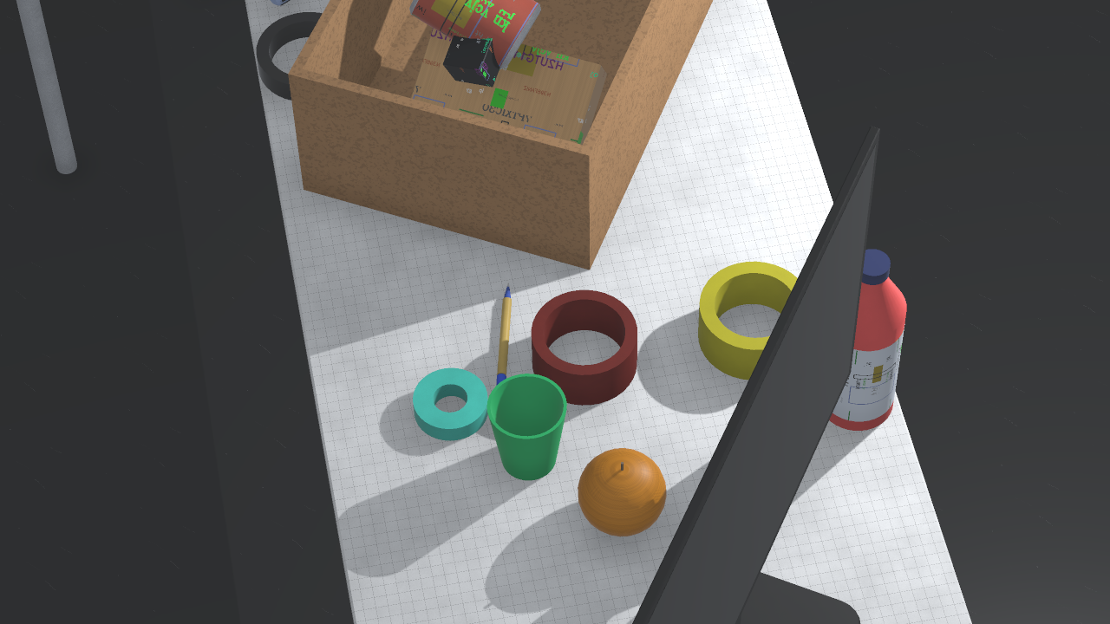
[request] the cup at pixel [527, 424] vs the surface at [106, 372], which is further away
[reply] The surface at [106, 372].
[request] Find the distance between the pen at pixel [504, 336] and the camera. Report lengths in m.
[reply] Around 2.64 meters.
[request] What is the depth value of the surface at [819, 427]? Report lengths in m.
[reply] Around 2.39 meters.
